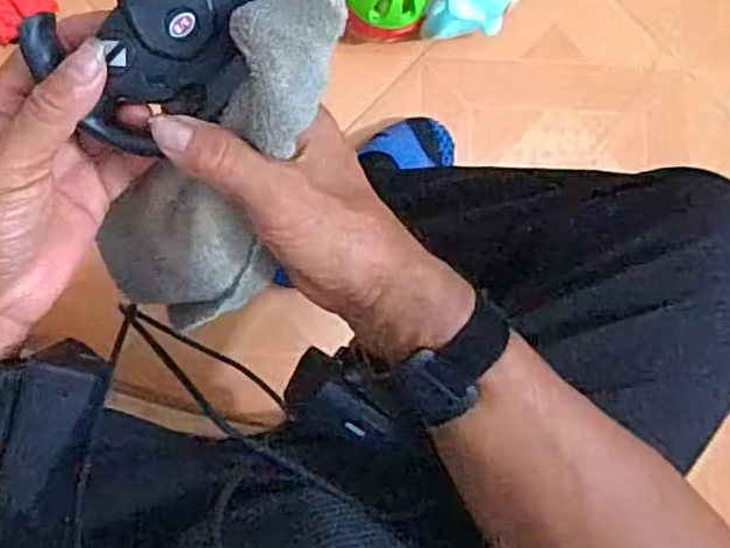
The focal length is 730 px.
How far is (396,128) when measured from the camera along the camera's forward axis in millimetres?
843

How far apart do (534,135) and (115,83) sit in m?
0.710

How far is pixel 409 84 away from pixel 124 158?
0.591 meters

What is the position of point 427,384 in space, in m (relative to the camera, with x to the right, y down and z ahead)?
(0.024, 0.045, 0.347)

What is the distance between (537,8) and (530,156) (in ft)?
0.621

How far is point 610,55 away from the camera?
96.7 centimetres

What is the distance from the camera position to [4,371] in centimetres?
30.4

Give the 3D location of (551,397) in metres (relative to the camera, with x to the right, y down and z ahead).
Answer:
(0.077, 0.050, 0.357)

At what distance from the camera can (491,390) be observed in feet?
1.158

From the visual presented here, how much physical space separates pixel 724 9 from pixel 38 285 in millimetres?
983

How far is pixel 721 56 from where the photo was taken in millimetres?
1000

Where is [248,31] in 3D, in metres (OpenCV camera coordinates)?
(-0.047, -0.098, 0.278)

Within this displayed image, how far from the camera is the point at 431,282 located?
0.334 m

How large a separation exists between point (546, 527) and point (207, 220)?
0.649ft

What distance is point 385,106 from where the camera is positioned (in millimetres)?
869

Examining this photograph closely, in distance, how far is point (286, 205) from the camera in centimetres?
30.7

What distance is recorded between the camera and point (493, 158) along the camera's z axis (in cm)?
91.0
